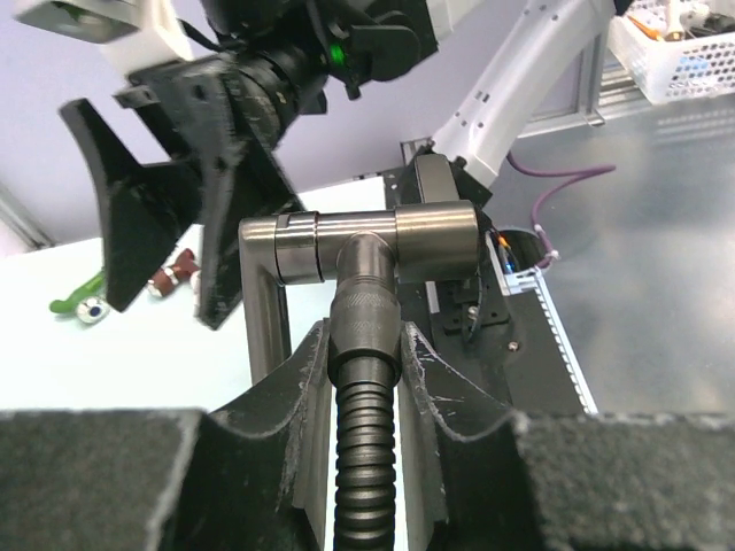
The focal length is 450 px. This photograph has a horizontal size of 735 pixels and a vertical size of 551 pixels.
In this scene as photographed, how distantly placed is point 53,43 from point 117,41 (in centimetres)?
56.0

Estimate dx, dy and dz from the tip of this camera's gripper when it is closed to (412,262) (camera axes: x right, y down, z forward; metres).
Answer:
(0.017, -0.024, 0.017)

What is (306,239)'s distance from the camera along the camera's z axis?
0.162m

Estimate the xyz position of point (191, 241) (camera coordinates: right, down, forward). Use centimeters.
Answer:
(-28.9, -6.0, 71.7)

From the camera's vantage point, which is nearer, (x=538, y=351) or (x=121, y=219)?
(x=121, y=219)

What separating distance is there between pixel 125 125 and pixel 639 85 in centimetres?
83.1

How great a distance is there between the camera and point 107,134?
0.872 feet

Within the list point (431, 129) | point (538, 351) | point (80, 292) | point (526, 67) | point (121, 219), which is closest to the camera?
point (121, 219)

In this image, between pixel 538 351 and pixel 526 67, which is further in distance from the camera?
pixel 538 351

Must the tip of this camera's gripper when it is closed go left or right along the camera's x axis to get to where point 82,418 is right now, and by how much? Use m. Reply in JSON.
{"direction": "left", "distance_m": 0.021}

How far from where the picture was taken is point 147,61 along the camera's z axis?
241 millimetres

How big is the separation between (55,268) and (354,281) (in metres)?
0.808

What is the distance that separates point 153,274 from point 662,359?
0.430 m

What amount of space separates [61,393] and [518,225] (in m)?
0.607

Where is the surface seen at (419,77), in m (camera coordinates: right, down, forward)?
(0.075, -0.312, 0.692)

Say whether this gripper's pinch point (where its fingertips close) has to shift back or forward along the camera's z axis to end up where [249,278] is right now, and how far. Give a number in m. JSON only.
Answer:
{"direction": "forward", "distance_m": 0.022}

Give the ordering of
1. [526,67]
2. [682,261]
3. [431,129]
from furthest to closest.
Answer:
[431,129] > [682,261] > [526,67]

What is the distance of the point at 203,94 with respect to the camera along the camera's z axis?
0.208 metres

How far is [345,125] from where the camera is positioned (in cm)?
74.6

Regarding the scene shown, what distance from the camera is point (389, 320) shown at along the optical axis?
0.132 meters

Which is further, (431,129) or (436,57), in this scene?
(431,129)

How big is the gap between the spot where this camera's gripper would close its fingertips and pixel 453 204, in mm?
60

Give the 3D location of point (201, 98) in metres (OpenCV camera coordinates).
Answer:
(-0.080, -0.085, 0.209)

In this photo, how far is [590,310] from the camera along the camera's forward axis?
0.458 meters

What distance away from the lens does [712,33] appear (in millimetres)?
729

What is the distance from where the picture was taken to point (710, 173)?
55.6 cm

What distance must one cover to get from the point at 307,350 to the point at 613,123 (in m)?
0.727
